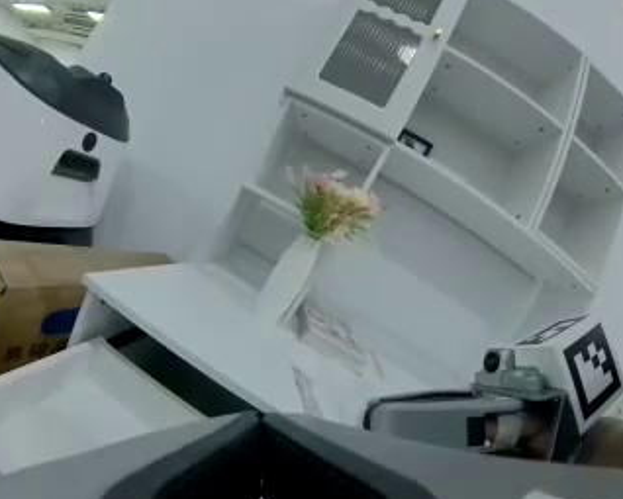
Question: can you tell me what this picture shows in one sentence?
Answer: a tilted view of a white desk with an open drawer, a vase of pink and cream flowers on top, shelves above it, a cardboard box to the left and gripper parts in the foreground.

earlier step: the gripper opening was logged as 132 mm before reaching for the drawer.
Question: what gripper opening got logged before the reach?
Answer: 132 mm

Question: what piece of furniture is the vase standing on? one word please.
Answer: desk

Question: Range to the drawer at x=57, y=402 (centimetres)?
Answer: 32.2

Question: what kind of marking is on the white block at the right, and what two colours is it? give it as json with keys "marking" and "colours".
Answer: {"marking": "square fiducial-style pattern", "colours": ["black", "white"]}

